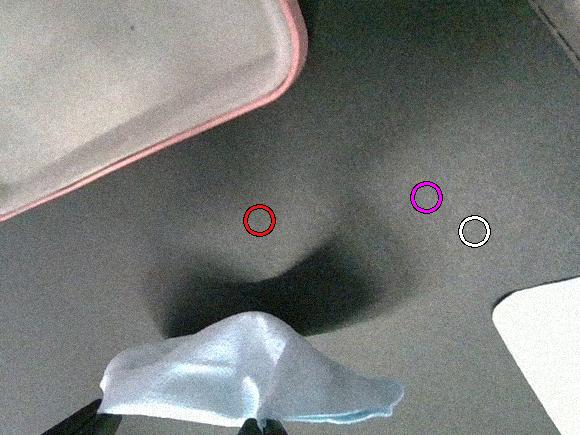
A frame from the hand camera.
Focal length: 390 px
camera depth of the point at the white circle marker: 135 mm
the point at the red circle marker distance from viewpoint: 153 mm
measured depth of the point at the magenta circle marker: 133 mm
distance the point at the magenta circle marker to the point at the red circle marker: 61 mm
